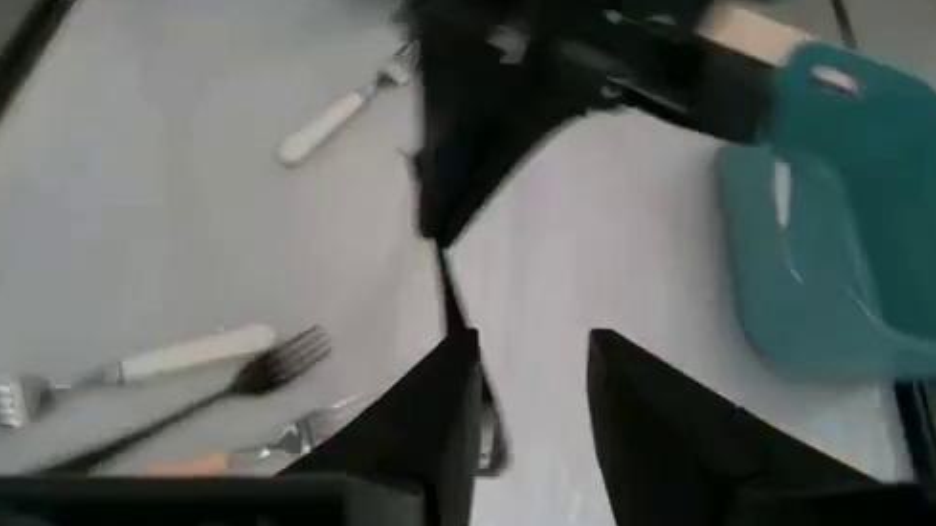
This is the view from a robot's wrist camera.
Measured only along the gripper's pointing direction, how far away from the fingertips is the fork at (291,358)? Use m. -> Something like 0.238 m.
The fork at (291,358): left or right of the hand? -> Left, as far as I can tell.
